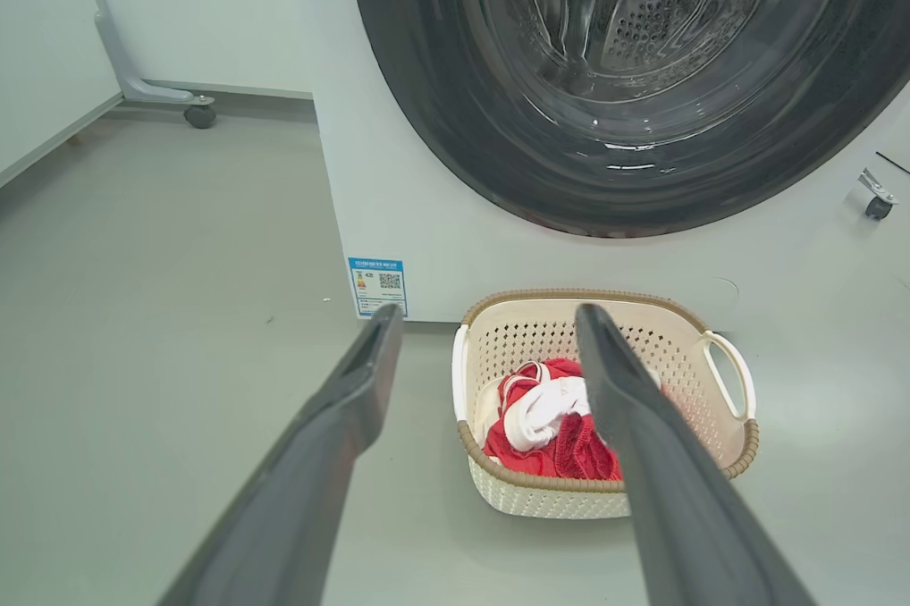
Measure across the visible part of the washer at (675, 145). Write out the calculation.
True size: about 58.8 cm
Endpoints: (323, 145), (879, 145)
Size in the image = 879 - 323 = 556 px
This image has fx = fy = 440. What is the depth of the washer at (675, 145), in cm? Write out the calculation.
Depth = focal length * true size / size in the image = 440 * 58.8 / 556 = 46.5 cm
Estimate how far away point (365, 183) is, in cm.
47.0
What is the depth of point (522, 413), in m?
0.467
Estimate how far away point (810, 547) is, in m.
0.475
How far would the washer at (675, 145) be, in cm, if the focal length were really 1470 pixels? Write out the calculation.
Depth = focal length * true size / size in the image = 1470 * 58.8 / 556 = 155.5 cm
